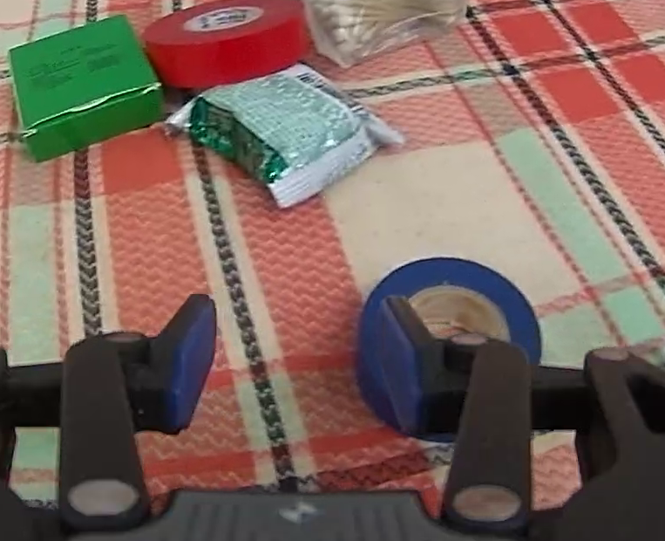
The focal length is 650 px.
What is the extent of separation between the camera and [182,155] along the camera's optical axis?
0.25 metres

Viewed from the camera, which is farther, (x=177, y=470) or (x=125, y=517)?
(x=177, y=470)

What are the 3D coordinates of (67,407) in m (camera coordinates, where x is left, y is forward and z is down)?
(0.034, 0.079, 0.019)

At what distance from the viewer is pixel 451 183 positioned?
249mm

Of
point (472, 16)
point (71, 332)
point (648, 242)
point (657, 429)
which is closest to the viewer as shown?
point (657, 429)

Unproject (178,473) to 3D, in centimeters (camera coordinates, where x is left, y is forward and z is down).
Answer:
(4.3, 17.9, 6.0)

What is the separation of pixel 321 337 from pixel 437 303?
3.8cm

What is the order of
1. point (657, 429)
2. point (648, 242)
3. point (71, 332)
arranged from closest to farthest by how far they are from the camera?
point (657, 429) < point (71, 332) < point (648, 242)

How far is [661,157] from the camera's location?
26.1cm

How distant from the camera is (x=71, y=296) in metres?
0.21

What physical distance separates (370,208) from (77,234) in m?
0.11

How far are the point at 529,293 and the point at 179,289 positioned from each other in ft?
0.39

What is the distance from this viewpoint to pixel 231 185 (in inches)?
9.53

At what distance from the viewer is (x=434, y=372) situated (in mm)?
105

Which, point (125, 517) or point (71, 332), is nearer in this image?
point (125, 517)

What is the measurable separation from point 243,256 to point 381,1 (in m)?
0.14

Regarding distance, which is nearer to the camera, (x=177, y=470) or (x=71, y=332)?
(x=177, y=470)

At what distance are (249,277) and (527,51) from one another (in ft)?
0.60

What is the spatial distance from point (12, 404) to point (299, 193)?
5.97 inches

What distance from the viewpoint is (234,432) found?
0.19 metres

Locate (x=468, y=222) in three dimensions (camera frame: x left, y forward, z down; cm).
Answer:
(-5.0, 23.8, -1.7)

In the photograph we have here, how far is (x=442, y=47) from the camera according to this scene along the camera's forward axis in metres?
0.30

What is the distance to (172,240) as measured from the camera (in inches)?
8.88
